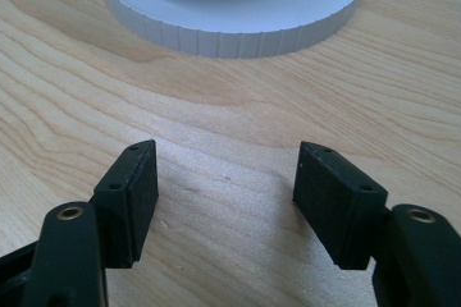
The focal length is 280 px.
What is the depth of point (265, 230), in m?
0.101
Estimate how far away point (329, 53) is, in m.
0.147
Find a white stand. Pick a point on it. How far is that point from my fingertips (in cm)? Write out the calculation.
Where the fingertips would meet: at (226, 169), depth: about 11.2 cm
White stand: at (208, 28), depth: about 13.4 cm
Ahead = object depth - fingertip depth = 13.4 - 11.2 = 2.2 cm
Right of the fingertips: about -0.7 cm
Down from the fingertips: about -6.7 cm
Straight-line distance = sqrt(ahead^2 + right^2 + down^2) = sqrt(2.2^2 + (-0.7)^2 + (-6.7)^2) = 7.1 cm
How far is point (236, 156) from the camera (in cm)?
11.6
